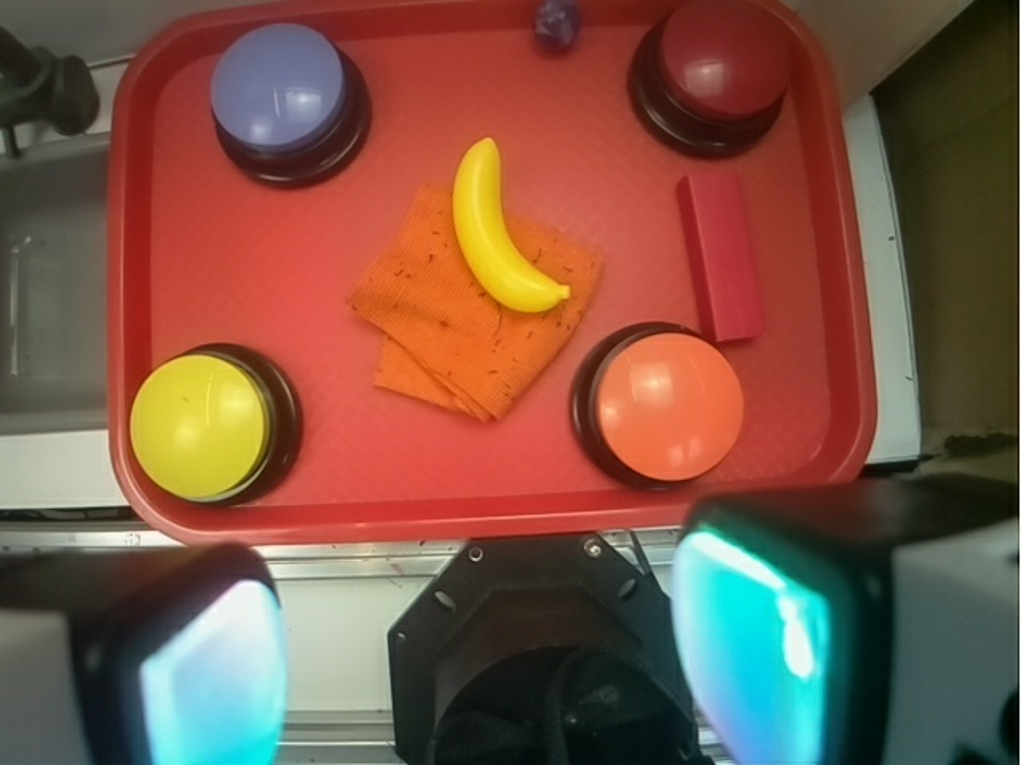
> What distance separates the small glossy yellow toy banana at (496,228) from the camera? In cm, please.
25.6 centimeters
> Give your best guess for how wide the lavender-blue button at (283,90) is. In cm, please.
8.3 centimeters
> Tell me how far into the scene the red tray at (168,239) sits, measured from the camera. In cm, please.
28.8 centimeters
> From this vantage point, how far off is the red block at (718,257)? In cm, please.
26.8 centimeters
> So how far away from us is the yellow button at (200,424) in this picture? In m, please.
0.247 meters
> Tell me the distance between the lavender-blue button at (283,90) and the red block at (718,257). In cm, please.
23.9 centimeters
